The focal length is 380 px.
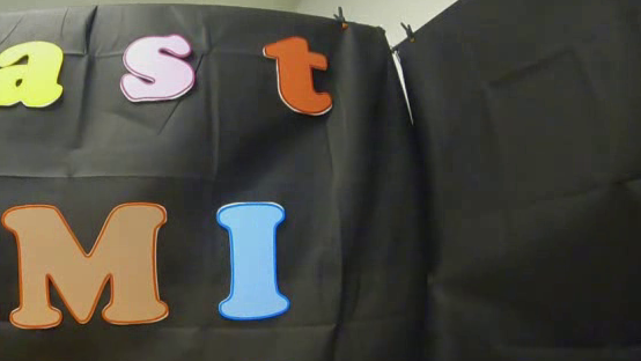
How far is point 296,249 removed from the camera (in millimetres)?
850

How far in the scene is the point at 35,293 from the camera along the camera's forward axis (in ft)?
1.96

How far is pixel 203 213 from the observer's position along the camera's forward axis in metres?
0.80

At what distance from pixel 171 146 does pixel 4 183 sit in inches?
16.25

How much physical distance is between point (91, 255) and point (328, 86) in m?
0.78

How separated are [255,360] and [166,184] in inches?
19.00

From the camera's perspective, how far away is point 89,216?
0.70m

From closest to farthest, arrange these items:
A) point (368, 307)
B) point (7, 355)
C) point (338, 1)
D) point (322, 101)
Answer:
point (7, 355), point (368, 307), point (322, 101), point (338, 1)

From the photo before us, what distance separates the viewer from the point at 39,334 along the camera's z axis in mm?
574

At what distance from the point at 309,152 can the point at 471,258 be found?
19.28 inches

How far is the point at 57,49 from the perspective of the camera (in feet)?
2.74

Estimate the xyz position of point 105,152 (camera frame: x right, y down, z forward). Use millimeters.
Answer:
(-473, -86, 763)

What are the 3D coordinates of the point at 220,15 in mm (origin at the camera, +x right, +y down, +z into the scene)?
(-247, -576, 1054)

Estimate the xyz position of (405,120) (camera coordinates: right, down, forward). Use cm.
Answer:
(25.5, -19.3, 108.2)

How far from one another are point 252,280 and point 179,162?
13.29 inches

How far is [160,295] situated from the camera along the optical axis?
0.71 metres

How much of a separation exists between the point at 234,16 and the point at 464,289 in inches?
40.93

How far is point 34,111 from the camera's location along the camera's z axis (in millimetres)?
743

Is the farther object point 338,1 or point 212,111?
point 338,1

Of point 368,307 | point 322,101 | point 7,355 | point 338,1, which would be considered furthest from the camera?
point 338,1

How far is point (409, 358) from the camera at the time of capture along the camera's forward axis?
2.855ft

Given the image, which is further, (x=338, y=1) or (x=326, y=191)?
(x=338, y=1)

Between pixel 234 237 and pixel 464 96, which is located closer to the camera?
pixel 234 237
